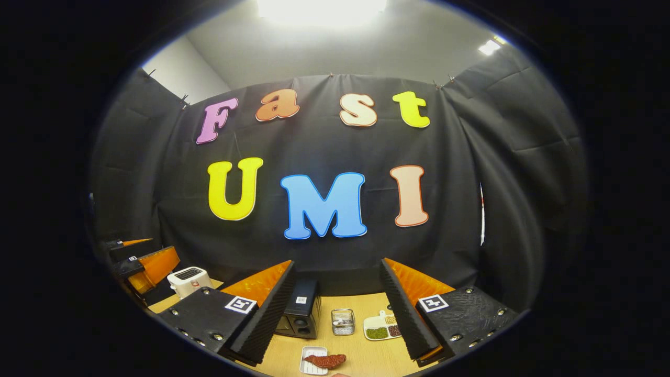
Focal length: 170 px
Query: Looking at this photo, what's the depth of the point at (220,279)? Tell me briefly.
Result: That's 590 mm.
Query: What's the depth of the point at (378,313) in this frame? Tell me briefly.
Result: Close to 477 mm.
Query: I want to know how far the point at (260,150) is from the point at (220,279). Tell me briefly.
Result: 778 mm
Query: Estimate the distance between the camera and the point at (337,148). Tell me briefly.
Result: I'd say 726 mm.
